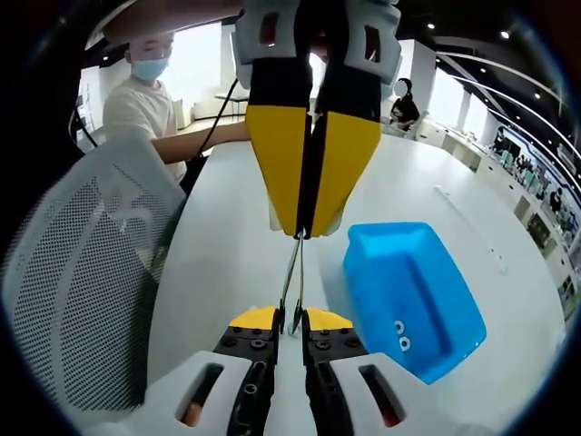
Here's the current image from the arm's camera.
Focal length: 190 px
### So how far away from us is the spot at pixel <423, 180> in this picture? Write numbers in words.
Forty-two centimetres.

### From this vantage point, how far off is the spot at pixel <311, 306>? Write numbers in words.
Eighteen centimetres.

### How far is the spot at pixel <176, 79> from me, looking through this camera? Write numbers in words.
Two hundred sixty-seven centimetres.

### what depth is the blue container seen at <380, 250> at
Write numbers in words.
Twenty-one centimetres.

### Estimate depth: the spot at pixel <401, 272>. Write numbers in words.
Twenty-one centimetres.

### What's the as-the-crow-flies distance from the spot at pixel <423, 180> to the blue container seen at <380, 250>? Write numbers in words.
Thirty-six centimetres.

